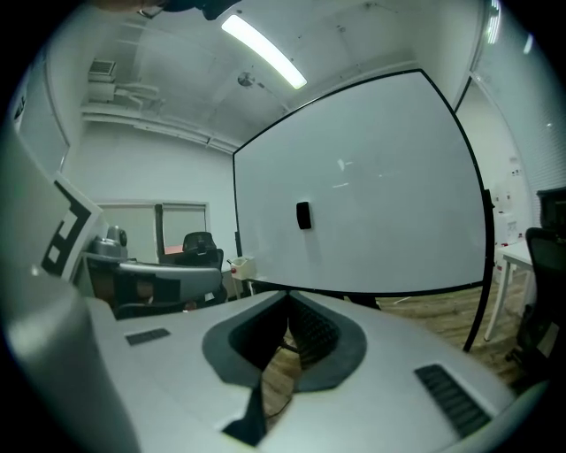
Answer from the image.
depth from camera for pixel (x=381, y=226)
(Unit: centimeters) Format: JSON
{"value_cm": 39.0}
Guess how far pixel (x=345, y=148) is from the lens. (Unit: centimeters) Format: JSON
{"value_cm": 44.9}
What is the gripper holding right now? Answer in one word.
Nothing
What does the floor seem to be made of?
Wood or wood-look planks
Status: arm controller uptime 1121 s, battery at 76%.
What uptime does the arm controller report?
1121 s
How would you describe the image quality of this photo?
The picture is a little soft, with strong fisheye distortion and dark corners.
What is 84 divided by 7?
12
